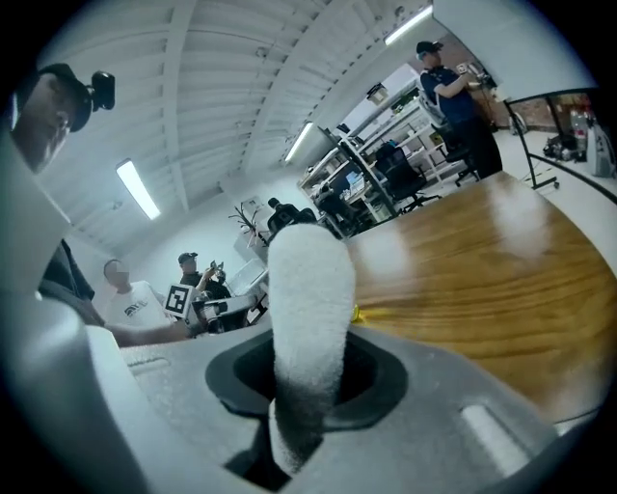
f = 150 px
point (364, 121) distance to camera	2.30 m
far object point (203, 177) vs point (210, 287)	point (203, 177)
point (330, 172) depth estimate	3.68 m
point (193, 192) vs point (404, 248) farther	point (193, 192)
